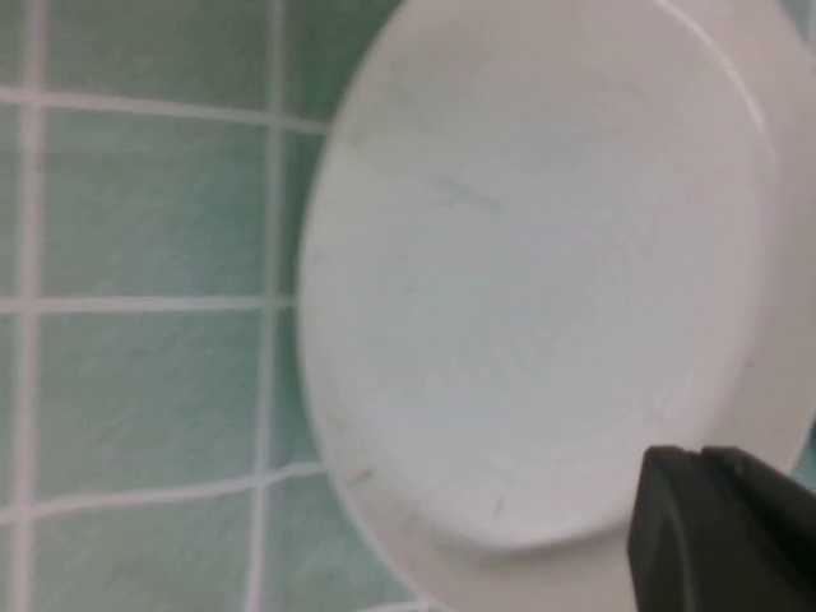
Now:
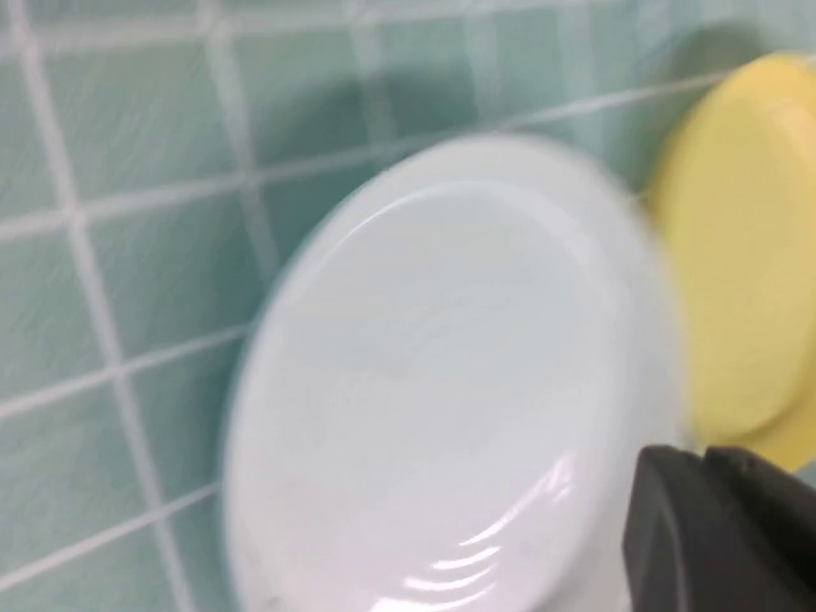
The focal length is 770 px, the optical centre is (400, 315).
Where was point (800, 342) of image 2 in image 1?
out of view
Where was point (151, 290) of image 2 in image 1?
out of view
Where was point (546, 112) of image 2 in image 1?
out of view
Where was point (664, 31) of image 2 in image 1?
out of view
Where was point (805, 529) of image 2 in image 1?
on the gripper
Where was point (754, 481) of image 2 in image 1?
on the gripper
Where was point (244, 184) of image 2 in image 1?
out of view
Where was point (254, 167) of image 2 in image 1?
out of view
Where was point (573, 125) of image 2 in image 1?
out of view
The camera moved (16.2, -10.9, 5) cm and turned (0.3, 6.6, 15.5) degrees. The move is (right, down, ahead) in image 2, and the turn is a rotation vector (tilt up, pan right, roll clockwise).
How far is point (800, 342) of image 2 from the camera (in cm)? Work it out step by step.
Same point in image 1: out of view, so can't triangulate
Depth by eye ≈ 39.6 cm
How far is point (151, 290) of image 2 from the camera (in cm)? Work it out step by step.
Same point in image 1: out of view, so can't triangulate
Depth by eye ≈ 21.7 cm
